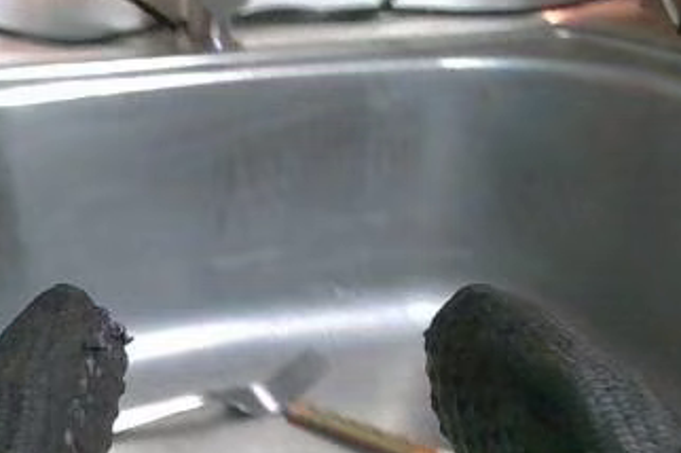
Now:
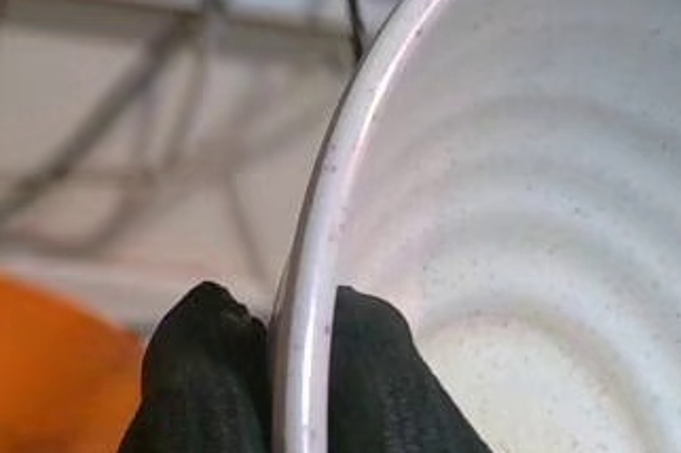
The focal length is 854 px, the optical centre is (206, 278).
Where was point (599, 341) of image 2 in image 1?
out of view
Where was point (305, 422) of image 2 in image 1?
moved
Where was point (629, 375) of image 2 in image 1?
out of view
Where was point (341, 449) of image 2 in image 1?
on the gripper
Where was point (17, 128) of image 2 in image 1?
out of view
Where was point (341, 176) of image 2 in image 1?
moved
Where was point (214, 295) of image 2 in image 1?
on the gripper
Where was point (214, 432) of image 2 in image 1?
on the gripper
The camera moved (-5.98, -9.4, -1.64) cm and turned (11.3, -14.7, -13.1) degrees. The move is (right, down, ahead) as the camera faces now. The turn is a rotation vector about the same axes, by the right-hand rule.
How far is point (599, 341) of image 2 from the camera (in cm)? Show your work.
Same point in image 1: out of view, so can't triangulate
Depth by eye ≈ 15.8 cm
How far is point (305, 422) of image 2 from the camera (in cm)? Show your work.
Same point in image 1: it moved, so can't triangulate
Depth by eye ≈ 6.7 cm
